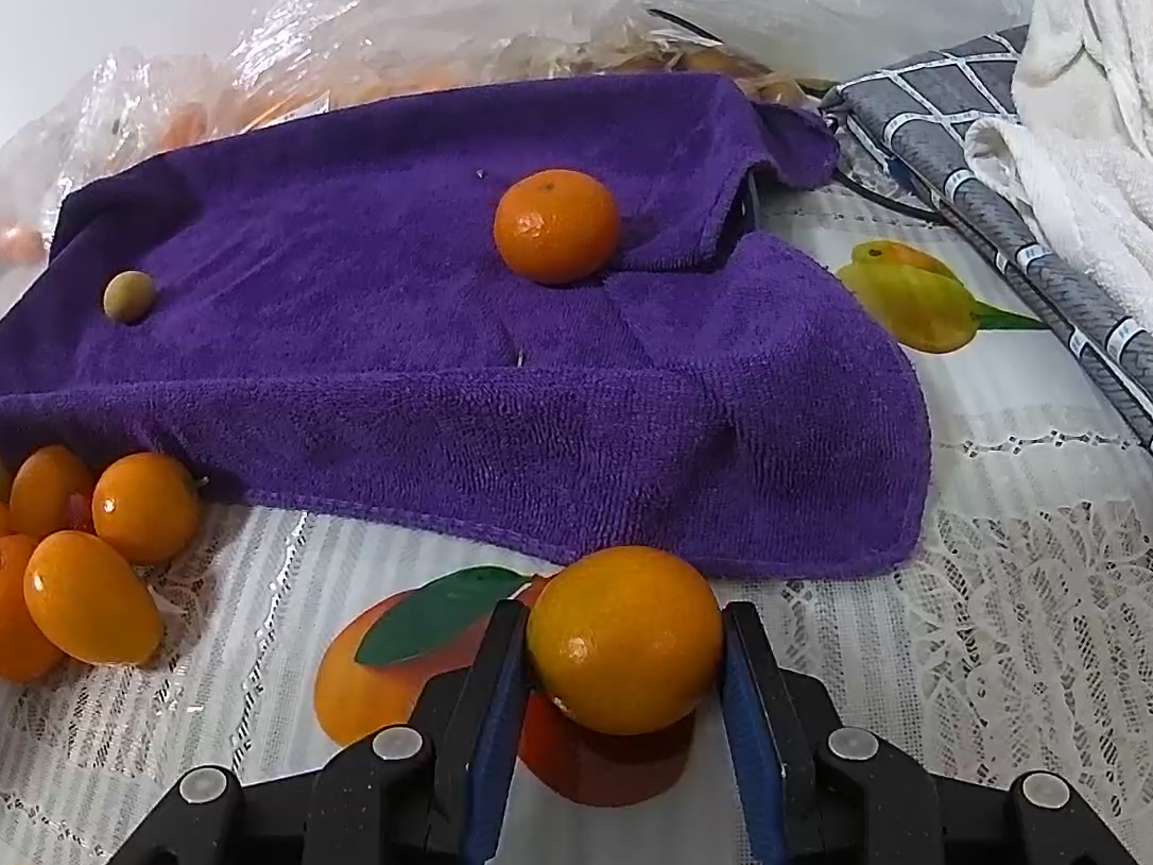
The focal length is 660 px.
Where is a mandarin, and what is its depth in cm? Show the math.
Location: (556, 227)
Opposite edges: (494, 240), (620, 214)
Apparent size = √((620 − 494)² + (240 − 214)²) = 129 px
True size ≈ 4.1 cm
Depth = focal length × true size / apparent size = 660 × 4.1 / 129 = 21.0 cm
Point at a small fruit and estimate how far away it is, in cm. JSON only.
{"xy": [130, 294], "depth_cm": 22.0}
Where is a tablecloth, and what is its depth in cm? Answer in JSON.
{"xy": [1037, 688], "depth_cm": 11.3}
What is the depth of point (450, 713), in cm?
8.5
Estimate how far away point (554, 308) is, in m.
0.199
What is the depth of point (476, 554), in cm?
14.8
